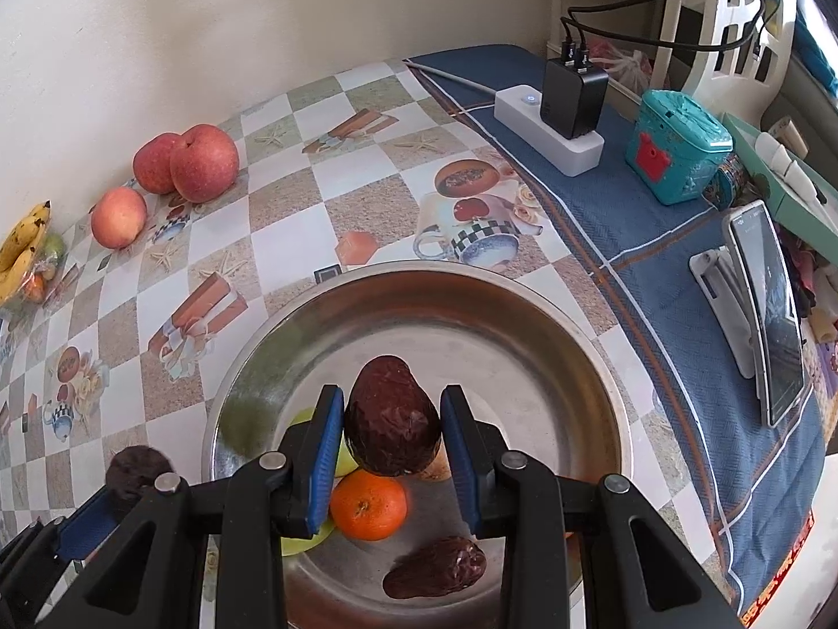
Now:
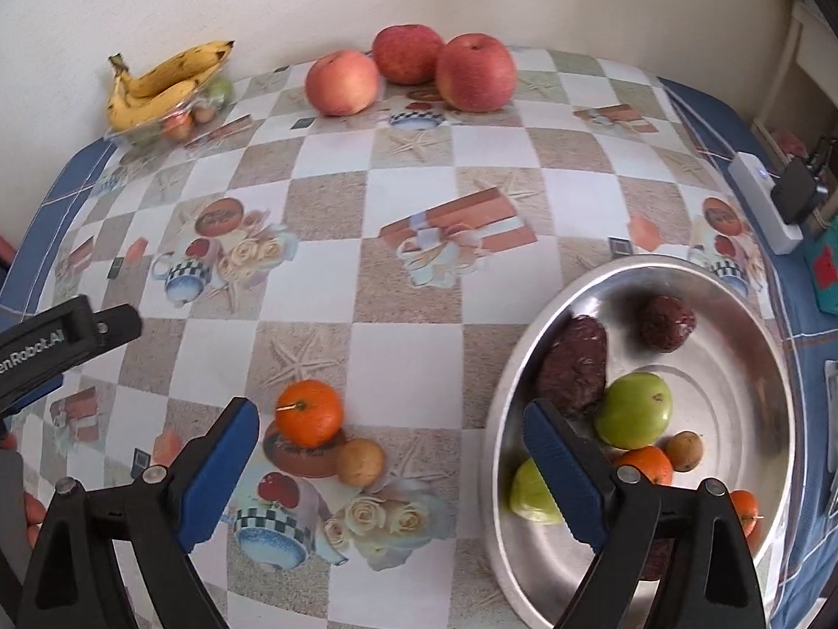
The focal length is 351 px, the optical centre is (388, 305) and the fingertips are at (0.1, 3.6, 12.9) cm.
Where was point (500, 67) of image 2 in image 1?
[214, 150]
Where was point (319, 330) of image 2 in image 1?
[130, 434]
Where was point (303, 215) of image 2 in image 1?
[108, 348]
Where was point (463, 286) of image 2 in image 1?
[200, 370]
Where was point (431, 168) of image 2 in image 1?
[173, 275]
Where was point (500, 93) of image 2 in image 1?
[217, 175]
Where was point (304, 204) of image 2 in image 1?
[107, 339]
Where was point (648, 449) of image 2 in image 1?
[356, 472]
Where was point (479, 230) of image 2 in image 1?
[205, 317]
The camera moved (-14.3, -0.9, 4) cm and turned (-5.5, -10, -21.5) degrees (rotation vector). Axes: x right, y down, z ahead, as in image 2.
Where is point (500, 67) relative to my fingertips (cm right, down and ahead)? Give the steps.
In image 1: (214, 150)
Lens distortion: too large to triangulate
Depth ≈ 22.9 cm
Right of the camera ≈ 9.2 cm
Down from the camera ≈ -19.5 cm
Offset = (right, down, depth) - fingertips = (9.2, -19.5, 22.9) - (0.1, 3.6, 12.9) = (9.1, -23.1, 10.0) cm
If I closed now, would that point be between the fingertips? no
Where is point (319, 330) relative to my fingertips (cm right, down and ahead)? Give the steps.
In image 1: (130, 434)
Lens distortion: too large to triangulate
Depth ≈ 20.7 cm
Right of the camera = (x - centre x) * depth / focal length = (319 - 388) * 20.7 / 351 = -4.1 cm
Down from the camera = (y - centre y) * depth / focal length = (330 - 305) * 20.7 / 351 = 1.5 cm
Offset = (right, down, depth) - fingertips = (-4.1, 1.5, 20.7) - (0.1, 3.6, 12.9) = (-4.2, -2.1, 7.8) cm
If I closed now, would that point be between the fingertips? no
